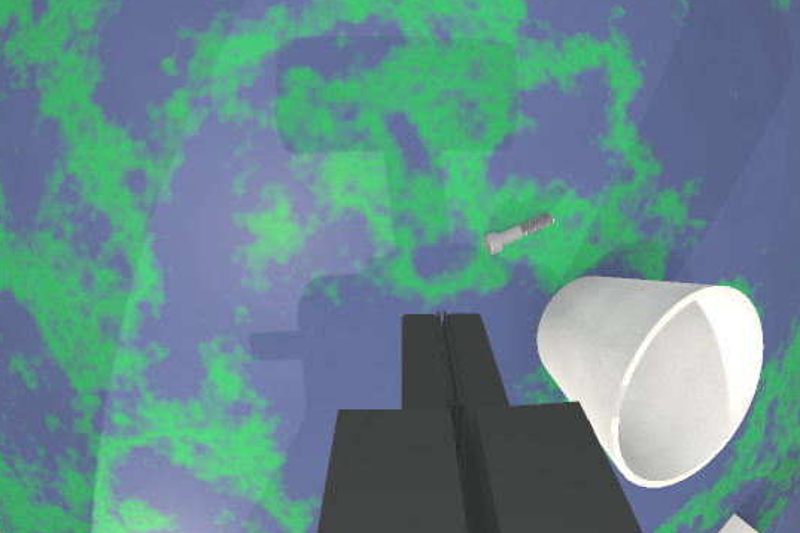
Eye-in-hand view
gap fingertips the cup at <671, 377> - 0.140 metres
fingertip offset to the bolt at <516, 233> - 0.040 metres right, then 0.008 metres up, then 0.083 metres forward
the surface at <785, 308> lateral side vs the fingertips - right
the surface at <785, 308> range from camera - 0.265 metres
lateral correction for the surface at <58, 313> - 0.174 metres left
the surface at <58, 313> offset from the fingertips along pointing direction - 0.046 metres
